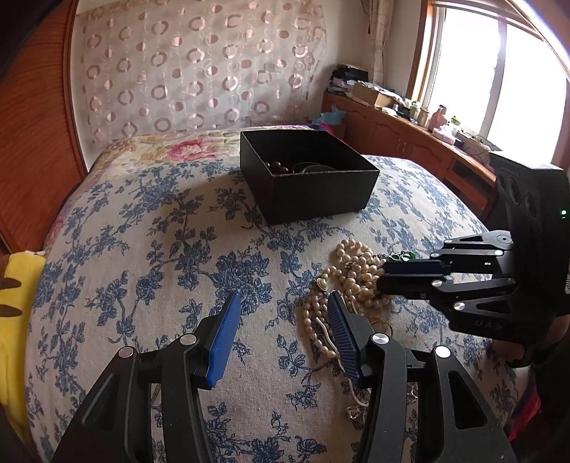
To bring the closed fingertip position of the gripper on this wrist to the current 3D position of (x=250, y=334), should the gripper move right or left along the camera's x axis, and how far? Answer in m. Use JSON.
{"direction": "left", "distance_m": 0.023}

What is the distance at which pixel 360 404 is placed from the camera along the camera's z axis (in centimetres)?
10.8

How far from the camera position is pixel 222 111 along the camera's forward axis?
1.71 m

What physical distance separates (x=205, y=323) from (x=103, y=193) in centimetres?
29.2

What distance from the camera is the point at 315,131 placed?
11.31 inches

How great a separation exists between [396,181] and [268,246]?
0.897ft

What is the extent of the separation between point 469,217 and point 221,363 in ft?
1.46

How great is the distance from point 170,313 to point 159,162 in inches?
39.74

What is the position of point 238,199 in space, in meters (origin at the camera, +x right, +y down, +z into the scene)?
(-0.053, -0.049, 0.245)

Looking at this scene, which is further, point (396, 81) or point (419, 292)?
point (396, 81)

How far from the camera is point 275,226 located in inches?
8.64

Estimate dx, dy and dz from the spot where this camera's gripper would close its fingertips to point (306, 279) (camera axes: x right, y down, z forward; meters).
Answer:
(0.018, -0.004, 0.049)

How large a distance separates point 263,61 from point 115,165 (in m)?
1.57

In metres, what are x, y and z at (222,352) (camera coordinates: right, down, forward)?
(-0.025, 0.045, 0.079)

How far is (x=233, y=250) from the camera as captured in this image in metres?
0.19

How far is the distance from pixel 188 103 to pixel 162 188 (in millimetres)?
1862

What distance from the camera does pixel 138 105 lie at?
131.3cm

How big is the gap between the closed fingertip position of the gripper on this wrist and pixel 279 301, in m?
0.03

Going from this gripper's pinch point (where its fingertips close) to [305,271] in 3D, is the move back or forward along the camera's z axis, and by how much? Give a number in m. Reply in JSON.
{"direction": "forward", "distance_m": 0.054}

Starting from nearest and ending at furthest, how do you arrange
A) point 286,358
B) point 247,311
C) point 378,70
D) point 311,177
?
1. point 286,358
2. point 247,311
3. point 311,177
4. point 378,70

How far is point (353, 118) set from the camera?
64.55 inches

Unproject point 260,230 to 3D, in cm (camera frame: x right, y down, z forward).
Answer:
(-2.4, -1.2, 21.3)

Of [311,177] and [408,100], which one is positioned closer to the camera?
[311,177]

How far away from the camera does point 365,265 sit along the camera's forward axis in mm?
181

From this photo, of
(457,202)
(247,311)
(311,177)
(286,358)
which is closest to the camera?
(286,358)

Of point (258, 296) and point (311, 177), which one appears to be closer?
point (258, 296)

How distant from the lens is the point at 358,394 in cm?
11.5
